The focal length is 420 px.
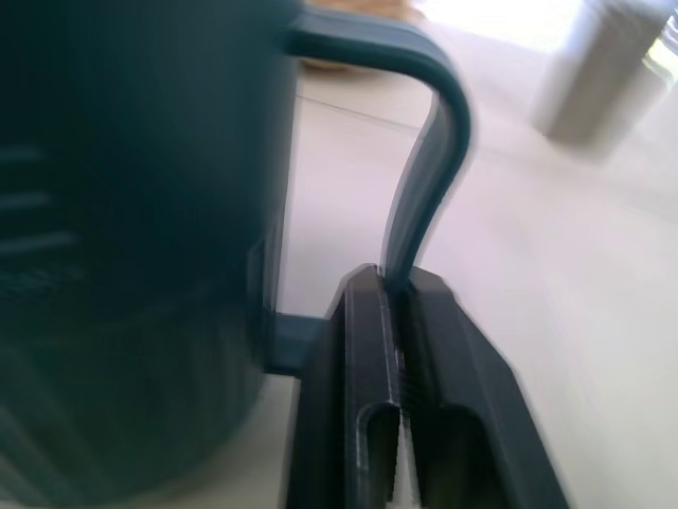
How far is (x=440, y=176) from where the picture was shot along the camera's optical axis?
6.8 centimetres

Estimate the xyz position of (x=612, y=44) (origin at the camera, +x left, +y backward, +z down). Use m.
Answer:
(-0.167, -0.247, -0.126)

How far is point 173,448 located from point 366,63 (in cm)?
7.7

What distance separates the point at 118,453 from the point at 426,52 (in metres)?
0.08

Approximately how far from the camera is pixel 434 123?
69 mm

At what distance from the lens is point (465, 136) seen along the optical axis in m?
0.07

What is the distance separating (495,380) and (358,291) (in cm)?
2.7

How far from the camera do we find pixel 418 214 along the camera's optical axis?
73mm

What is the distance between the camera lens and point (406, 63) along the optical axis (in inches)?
2.39

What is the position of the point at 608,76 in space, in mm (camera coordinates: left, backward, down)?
(-173, -260, -112)

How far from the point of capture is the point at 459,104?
6.3 centimetres

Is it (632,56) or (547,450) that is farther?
(632,56)

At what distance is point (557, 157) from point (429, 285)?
271 millimetres

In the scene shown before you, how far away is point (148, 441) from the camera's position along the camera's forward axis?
0.248ft

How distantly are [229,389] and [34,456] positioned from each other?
0.03m

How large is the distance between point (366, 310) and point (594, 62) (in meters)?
0.28

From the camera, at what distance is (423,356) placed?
63 mm

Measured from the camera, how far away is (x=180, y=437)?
0.08 m

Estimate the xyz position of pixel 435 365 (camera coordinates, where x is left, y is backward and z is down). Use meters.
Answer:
(-0.015, -0.061, 0.016)

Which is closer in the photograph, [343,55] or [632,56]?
[343,55]
